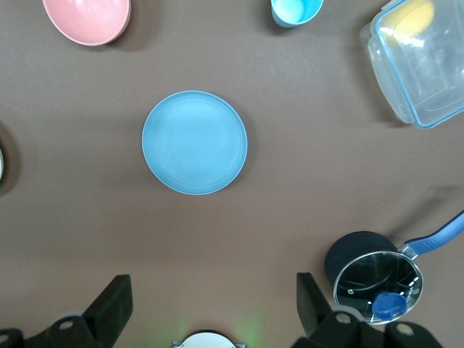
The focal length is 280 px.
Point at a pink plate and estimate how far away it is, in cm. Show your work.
Location: (89, 22)
Edge pixels: (53, 22), (127, 22)
Apparent size = 127 − 53 = 74 px
Real size ≈ 12.0 cm
Depth = focal length × real size ÷ apparent size = 280 × 12.0 ÷ 74 = 45.4 cm
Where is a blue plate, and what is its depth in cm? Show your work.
Location: (193, 134)
Edge pixels: (142, 142), (246, 142)
Apparent size = 246 − 142 = 104 px
Real size ≈ 19.9 cm
Depth = focal length × real size ÷ apparent size = 280 × 19.9 ÷ 104 = 53.6 cm
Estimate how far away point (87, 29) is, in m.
0.477
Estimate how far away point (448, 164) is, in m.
0.548
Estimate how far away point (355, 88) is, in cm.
51.2
